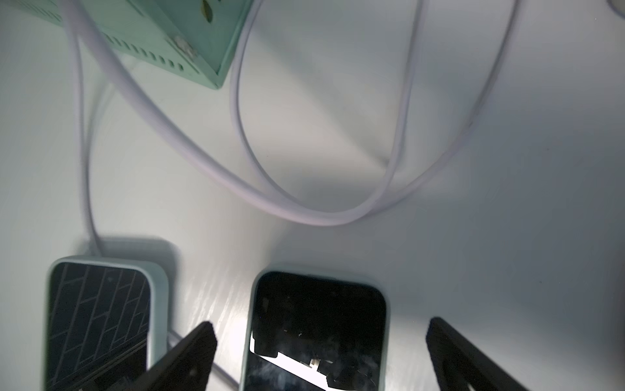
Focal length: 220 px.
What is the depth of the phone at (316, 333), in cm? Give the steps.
True span ≈ 7.8 cm
Endpoints: (248, 330), (386, 338)
Span in pixels = √((386 - 248)² + (338 - 330)²) = 138 px
Depth = focal length · true span / span in pixels = 220 · 7.8 / 138 = 12.4 cm
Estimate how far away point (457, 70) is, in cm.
12.6
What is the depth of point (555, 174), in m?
0.118
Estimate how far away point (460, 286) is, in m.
0.119
